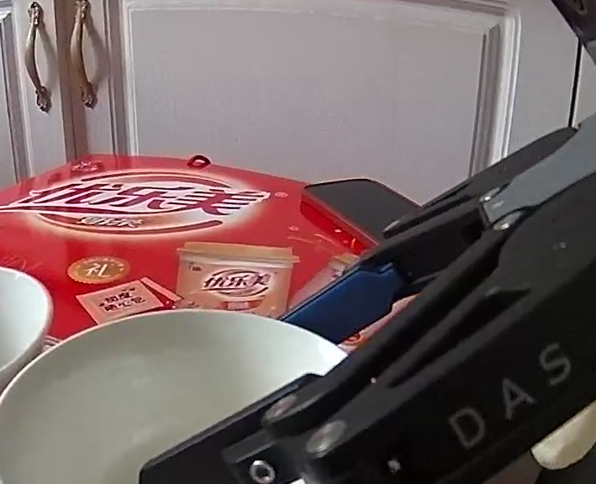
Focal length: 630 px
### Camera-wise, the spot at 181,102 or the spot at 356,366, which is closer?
Should be the spot at 356,366.

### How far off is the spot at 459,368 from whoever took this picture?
It's about 0.085 m away.

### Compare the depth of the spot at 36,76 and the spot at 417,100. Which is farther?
the spot at 36,76

